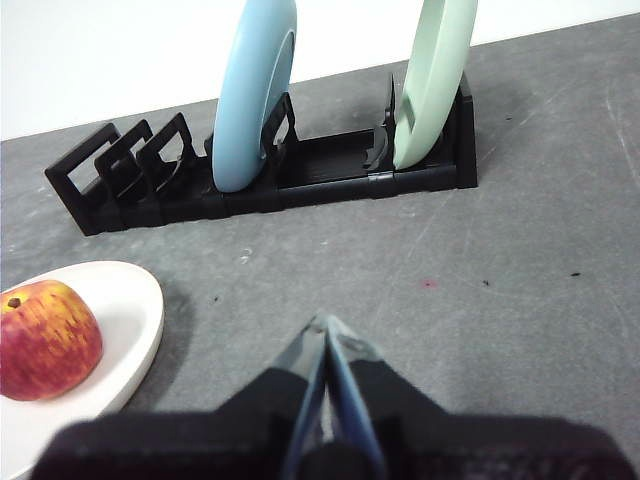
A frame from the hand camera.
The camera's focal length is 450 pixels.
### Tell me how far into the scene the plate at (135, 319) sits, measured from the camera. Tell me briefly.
337 millimeters or so.

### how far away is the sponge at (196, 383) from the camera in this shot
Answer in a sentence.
I'd need a view that shows the sponge, and this one doesn't.

